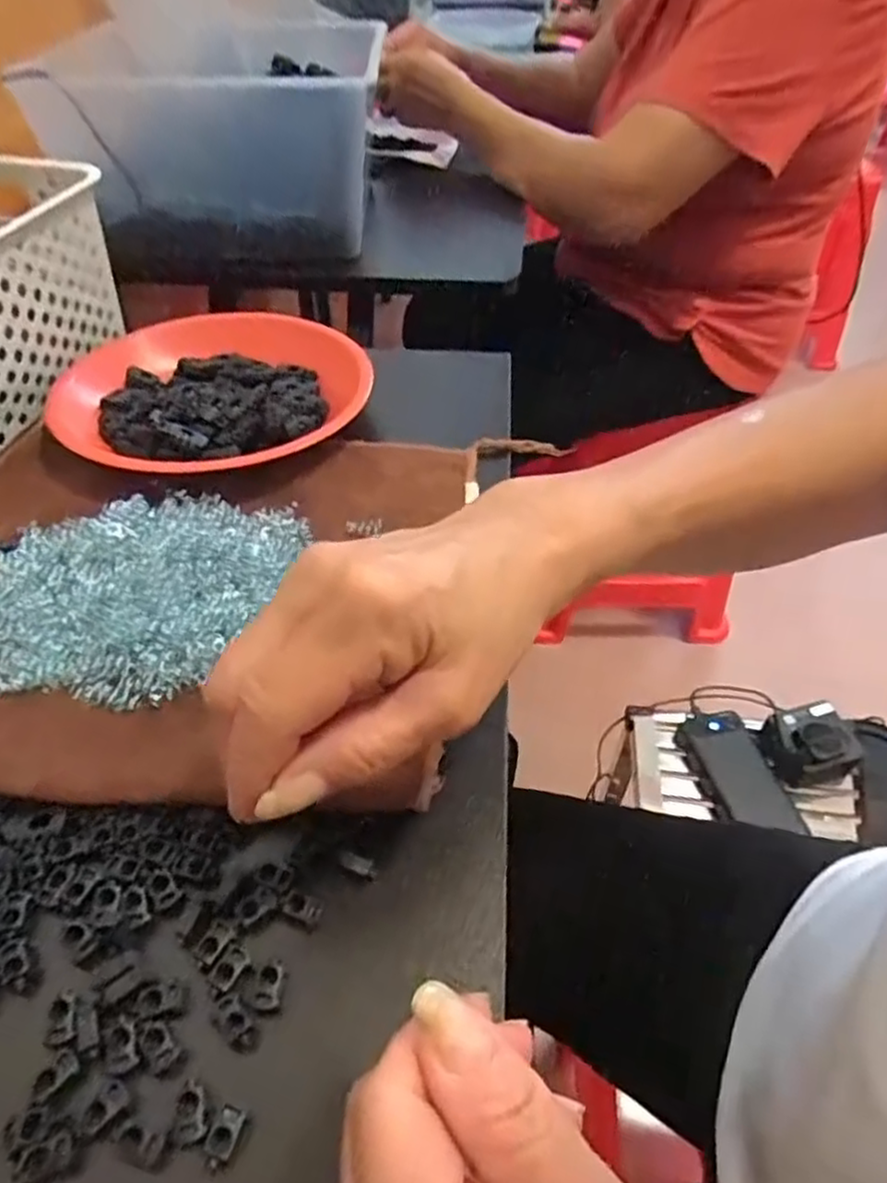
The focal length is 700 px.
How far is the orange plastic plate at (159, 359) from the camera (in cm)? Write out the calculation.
Edges: (42, 413), (373, 372)
Actual size ≈ 21.4 cm
Size in pixels = √((373 − 42)² + (413 − 372)²) = 334 px
Depth = focal length × actual size ÷ size in pixels = 700 × 21.4 ÷ 334 = 44.9 cm
